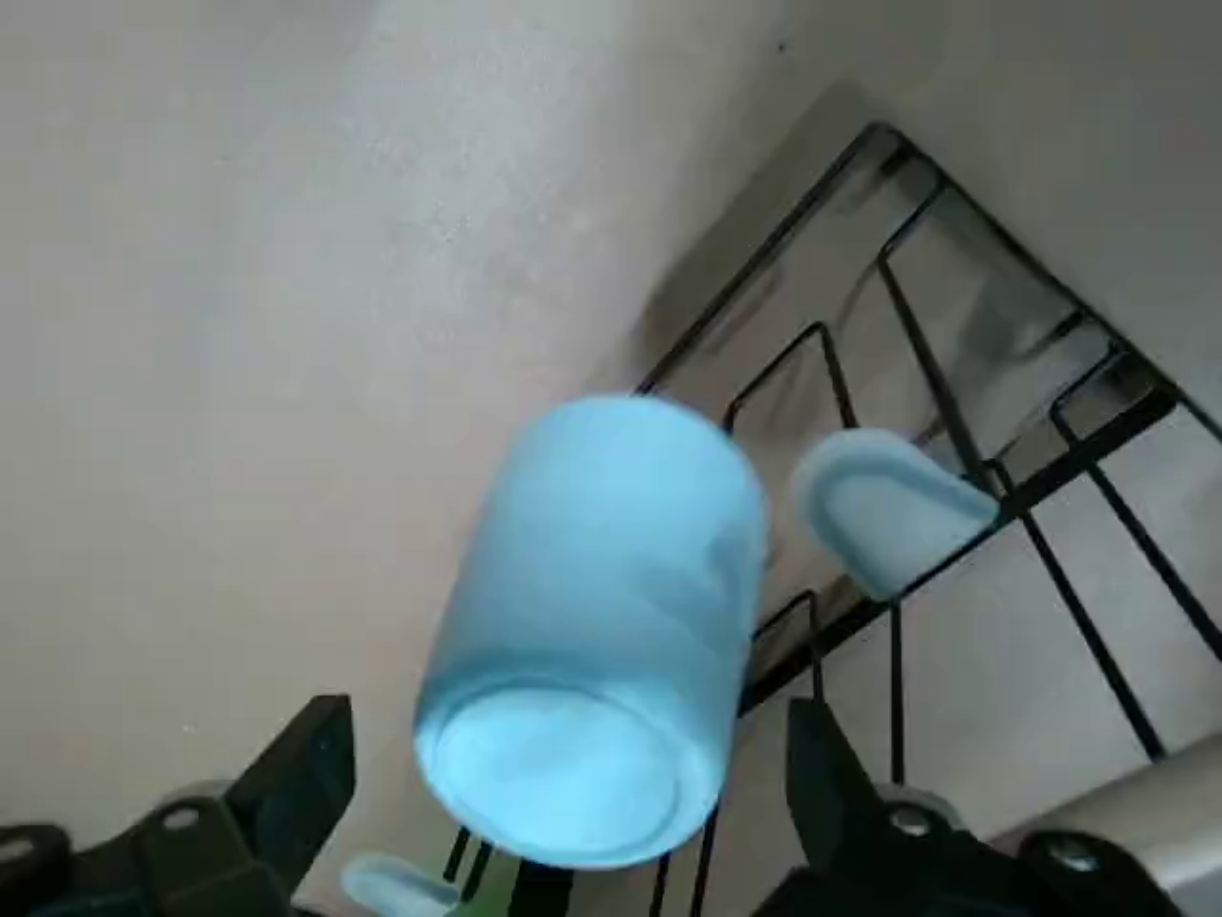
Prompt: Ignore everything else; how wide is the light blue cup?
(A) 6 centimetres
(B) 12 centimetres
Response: A

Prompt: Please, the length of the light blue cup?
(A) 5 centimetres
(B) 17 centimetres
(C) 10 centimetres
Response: C

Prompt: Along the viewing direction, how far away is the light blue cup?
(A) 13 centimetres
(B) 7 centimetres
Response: A

